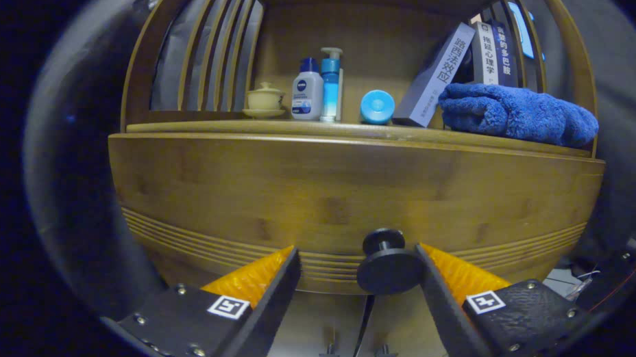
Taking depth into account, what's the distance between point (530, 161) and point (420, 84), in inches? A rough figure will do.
I'd say 12 in.
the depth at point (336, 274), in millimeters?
The depth is 157 mm.
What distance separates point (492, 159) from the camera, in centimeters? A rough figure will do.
12 cm.
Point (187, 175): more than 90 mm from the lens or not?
yes
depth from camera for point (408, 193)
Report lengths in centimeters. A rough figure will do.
It's 13 cm away.
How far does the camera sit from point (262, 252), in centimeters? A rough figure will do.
Roughly 16 cm.
